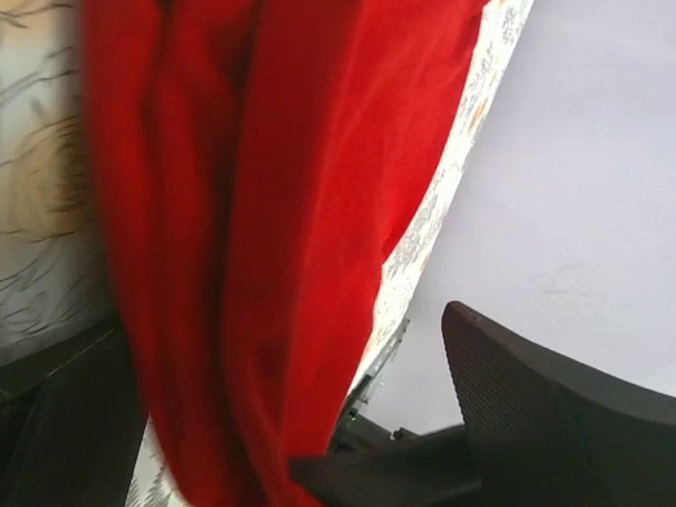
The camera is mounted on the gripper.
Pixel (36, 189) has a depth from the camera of 94 mm.
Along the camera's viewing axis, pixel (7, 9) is 75 mm out.
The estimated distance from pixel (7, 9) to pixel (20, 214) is 36 mm.
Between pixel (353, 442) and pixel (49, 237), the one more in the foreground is pixel (49, 237).
